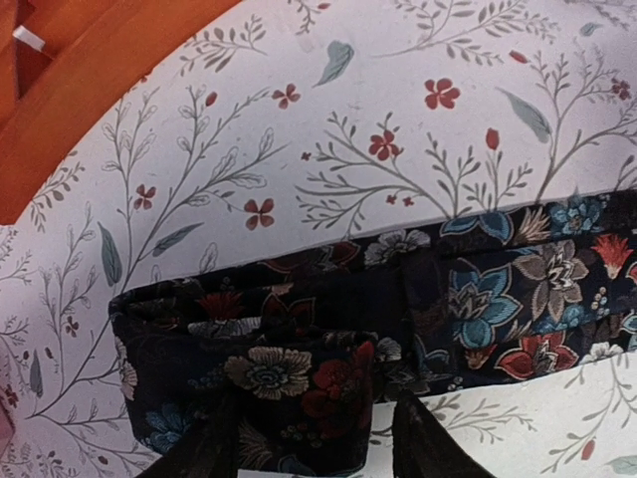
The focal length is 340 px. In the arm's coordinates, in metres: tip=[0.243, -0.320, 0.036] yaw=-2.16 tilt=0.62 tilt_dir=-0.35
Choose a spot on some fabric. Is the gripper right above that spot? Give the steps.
Fabric: pixel (494, 298)
Where the gripper would land: (316, 406)
Gap right in the picture ~ 0.058 m
Gap up in the picture ~ 0.032 m
Picture right, in the arm's axes = (cos(yaw), sin(yaw)) = (cos(-2.16), sin(-2.16)) = (-0.556, -0.831)
Picture up, in the arm's axes = (-sin(yaw), cos(yaw)) = (0.831, -0.556)
Move = gap right * picture right + gap up * picture up = 0.058 * (-0.556, -0.831) + 0.032 * (0.831, -0.556) = (-0.006, -0.066) m
New position = tip + move = (0.243, -0.320) + (-0.006, -0.066) = (0.237, -0.386) m
Length of the move = sqrt((-0.006)**2 + (-0.066)**2) = 0.066 m
Lined up (within 0.02 m)? 0.066 >= 0.02, so no
